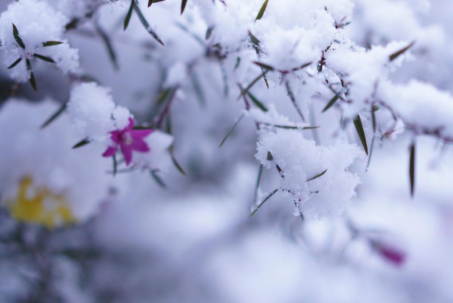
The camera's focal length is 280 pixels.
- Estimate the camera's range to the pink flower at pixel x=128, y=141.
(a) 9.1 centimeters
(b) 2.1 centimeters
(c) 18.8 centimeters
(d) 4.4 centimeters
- a
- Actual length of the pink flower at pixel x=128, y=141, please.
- 1.8 centimeters.
